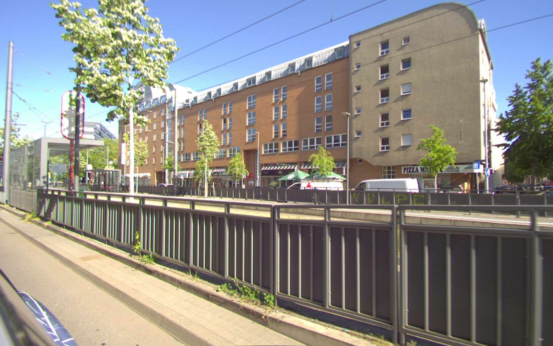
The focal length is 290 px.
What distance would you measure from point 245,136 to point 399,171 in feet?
84.8

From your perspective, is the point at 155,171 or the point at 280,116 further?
the point at 155,171

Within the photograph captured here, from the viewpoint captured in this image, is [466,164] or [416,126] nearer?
[466,164]

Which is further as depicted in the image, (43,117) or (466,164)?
(466,164)

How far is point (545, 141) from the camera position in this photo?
27.5m

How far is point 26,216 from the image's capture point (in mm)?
9580

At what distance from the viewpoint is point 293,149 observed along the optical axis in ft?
139

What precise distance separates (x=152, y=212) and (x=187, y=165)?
4808cm

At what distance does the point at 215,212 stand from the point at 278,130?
33778mm

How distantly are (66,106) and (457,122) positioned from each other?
31.3m

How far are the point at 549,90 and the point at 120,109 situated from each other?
132 ft

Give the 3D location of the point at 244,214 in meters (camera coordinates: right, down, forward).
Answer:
(-1.26, 1.91, 13.27)

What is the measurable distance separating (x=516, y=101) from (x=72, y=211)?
3926 centimetres

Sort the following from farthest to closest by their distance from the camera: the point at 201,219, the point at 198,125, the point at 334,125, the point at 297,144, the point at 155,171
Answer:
the point at 155,171 → the point at 198,125 → the point at 297,144 → the point at 334,125 → the point at 201,219

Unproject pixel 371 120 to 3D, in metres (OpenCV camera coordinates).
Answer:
(11.70, -5.84, 33.87)

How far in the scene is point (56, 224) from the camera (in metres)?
8.30

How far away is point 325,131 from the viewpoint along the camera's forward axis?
128 feet

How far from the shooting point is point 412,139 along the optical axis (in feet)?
102

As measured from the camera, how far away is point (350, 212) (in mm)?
11644

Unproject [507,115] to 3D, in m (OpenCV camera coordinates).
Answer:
(24.95, -5.82, 30.46)

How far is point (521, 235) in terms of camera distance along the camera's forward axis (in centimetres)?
810

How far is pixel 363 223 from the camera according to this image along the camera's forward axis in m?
10.4

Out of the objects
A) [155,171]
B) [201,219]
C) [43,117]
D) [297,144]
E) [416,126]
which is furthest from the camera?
[155,171]
